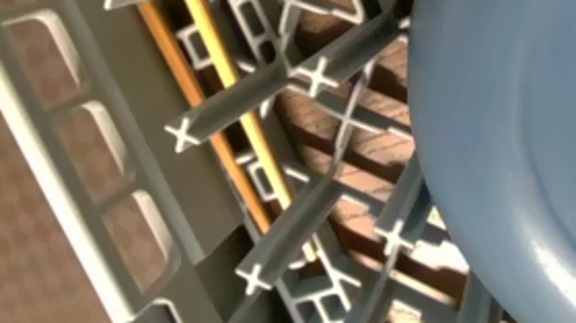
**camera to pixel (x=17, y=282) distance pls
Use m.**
0.415 metres

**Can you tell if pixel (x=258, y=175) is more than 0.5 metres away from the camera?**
Nope

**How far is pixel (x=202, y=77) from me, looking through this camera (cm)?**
30.4 centimetres

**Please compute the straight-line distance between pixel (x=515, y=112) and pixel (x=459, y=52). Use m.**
0.021 metres

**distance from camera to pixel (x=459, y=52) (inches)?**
6.9 inches

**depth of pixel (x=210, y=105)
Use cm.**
23.3 centimetres

